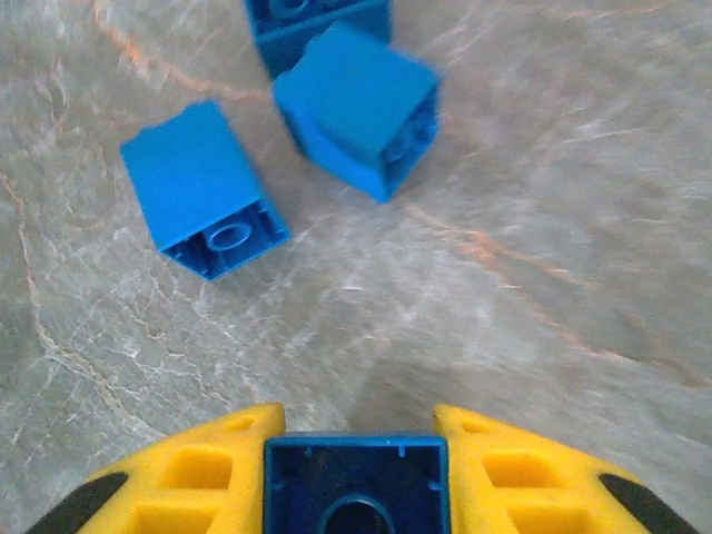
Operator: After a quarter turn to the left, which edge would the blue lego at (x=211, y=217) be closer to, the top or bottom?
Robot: bottom
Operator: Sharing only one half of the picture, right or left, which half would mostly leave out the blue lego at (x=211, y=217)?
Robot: right
